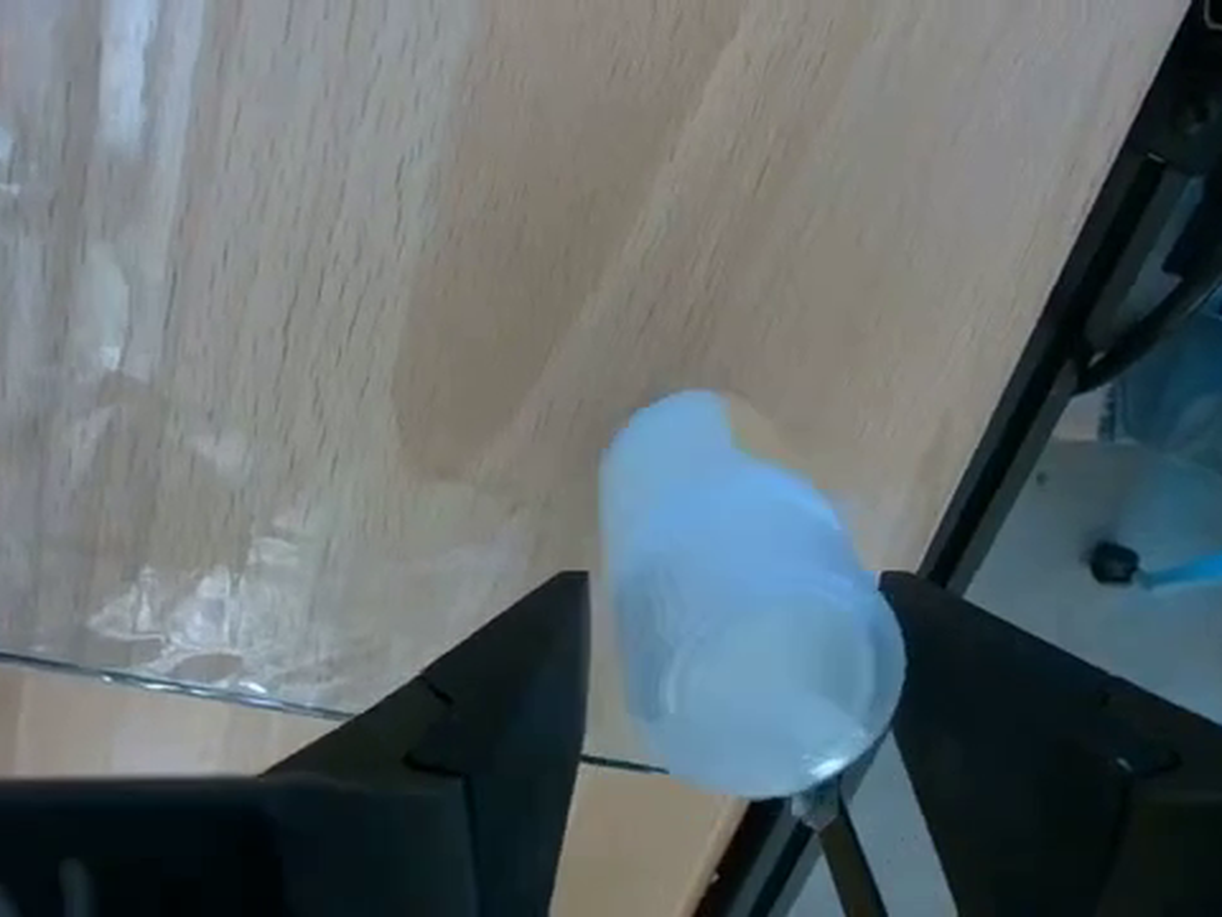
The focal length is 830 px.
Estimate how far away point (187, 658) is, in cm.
15.4
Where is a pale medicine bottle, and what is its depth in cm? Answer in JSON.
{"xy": [724, 612], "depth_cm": 9.2}
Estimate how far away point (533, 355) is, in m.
0.14
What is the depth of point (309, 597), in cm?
15.2
